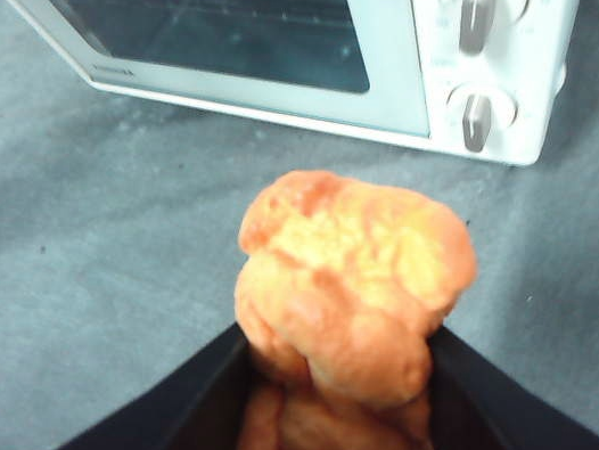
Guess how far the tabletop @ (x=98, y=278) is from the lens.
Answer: roughly 387 mm
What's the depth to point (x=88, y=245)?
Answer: roughly 403 mm
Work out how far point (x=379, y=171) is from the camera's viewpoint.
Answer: roughly 360 mm
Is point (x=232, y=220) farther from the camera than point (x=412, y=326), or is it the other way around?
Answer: point (x=232, y=220)
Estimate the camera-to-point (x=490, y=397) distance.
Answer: roughly 82 mm
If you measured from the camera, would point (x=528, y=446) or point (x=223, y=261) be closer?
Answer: point (x=528, y=446)
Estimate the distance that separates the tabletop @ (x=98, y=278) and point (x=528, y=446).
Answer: roughly 363 mm
